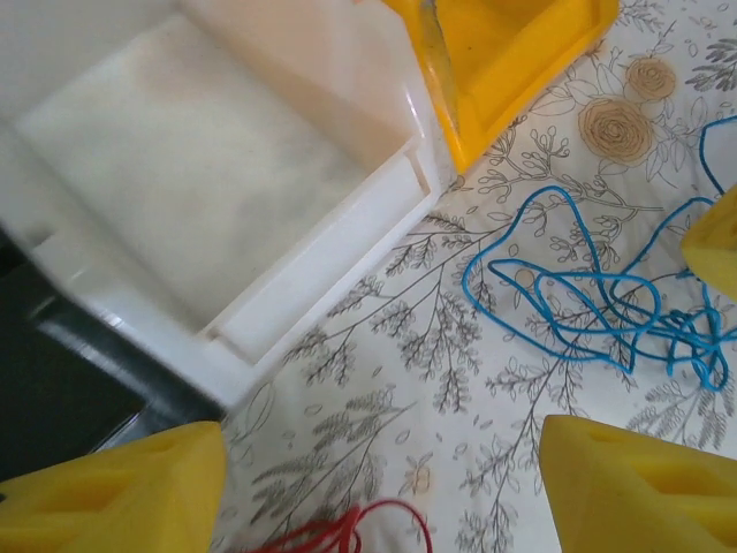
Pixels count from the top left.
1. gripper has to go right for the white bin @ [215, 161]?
no
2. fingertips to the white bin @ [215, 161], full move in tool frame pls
7.3 centimeters to the left; 3.0 centimeters up; 13.6 centimeters forward
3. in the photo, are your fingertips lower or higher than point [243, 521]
higher
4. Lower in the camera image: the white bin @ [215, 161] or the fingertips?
the fingertips
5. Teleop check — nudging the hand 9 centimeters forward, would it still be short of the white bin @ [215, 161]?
yes
